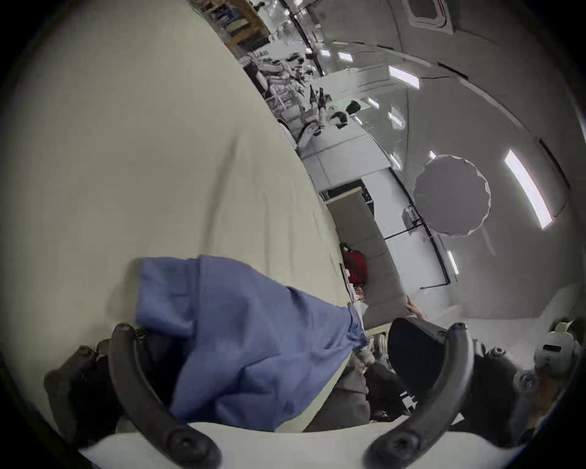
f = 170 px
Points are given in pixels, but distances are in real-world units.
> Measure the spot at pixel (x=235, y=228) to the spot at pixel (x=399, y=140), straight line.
9.780 m
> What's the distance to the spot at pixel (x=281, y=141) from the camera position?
0.667 m
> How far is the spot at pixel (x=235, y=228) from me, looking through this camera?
0.164 m
